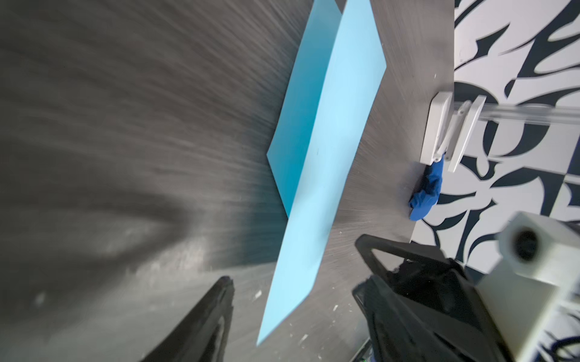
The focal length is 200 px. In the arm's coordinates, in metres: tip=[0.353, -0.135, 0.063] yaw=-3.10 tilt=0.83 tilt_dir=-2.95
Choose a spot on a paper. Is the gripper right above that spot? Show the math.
Paper: pixel (332, 141)
Spot straight below the gripper: (234, 240)
Offset right in the image ~ 0.096 m
Offset up in the image ~ 0.044 m
Image right, in the arm's axes = (cos(yaw), sin(yaw)) = (cos(-3.10), sin(-3.10)) = (-0.999, -0.042)
Image up, in the arm's axes = (-sin(yaw), cos(yaw)) = (0.042, -0.999)
Move = offset right * image right + offset up * image up = 0.096 * (-0.999, -0.042) + 0.044 * (0.042, -0.999) = (-0.094, -0.048) m
Target = tip + move = (0.353, -0.135) + (-0.094, -0.048) = (0.259, -0.183) m
Distance to move = sqrt((-0.094)**2 + (-0.048)**2) = 0.106 m
Lined up (within 0.02 m)? 0.106 >= 0.02, so no
